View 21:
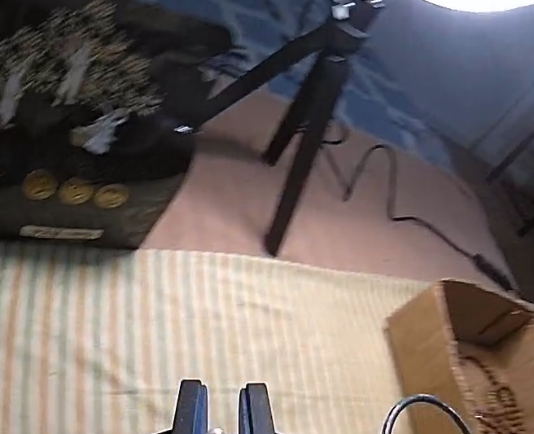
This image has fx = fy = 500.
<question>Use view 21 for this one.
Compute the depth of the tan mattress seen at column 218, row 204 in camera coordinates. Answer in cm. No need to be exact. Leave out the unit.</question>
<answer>39</answer>
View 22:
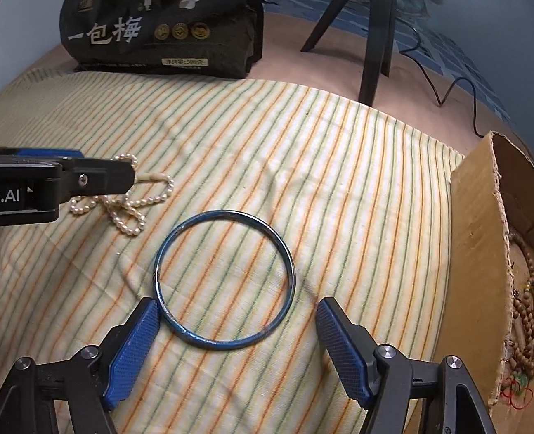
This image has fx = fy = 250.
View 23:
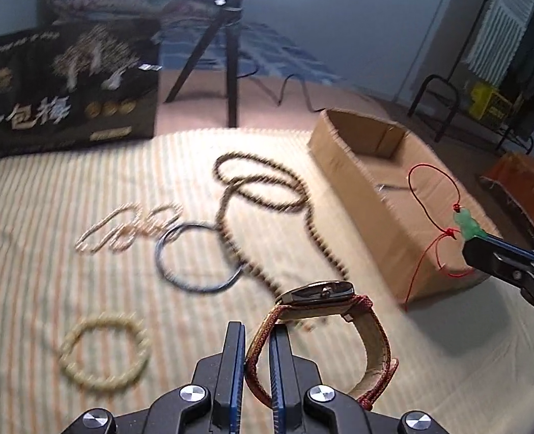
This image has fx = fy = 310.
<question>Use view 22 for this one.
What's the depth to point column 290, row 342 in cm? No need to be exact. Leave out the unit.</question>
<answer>11</answer>
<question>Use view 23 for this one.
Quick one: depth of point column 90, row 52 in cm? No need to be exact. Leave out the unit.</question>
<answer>27</answer>
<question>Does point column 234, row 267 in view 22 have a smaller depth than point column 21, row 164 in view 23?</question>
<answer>Yes</answer>
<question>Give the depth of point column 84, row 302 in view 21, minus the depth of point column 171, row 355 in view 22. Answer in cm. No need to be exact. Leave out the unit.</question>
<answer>16</answer>
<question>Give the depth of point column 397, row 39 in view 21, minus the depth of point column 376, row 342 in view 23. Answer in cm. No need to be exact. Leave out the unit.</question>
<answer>165</answer>
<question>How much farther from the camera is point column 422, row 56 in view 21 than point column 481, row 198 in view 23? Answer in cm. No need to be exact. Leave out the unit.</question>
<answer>46</answer>
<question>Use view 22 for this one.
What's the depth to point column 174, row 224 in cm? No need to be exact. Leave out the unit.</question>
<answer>13</answer>
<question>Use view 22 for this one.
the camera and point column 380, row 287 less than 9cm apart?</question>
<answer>No</answer>
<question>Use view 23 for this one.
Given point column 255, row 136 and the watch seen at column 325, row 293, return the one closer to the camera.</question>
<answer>watch seen at column 325, row 293</answer>
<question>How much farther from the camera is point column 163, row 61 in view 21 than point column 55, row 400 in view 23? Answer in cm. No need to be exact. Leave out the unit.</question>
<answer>10</answer>
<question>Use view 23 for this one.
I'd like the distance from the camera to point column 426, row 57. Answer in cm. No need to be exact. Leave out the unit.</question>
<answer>186</answer>
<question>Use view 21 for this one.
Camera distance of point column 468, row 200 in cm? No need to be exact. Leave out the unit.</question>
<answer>72</answer>
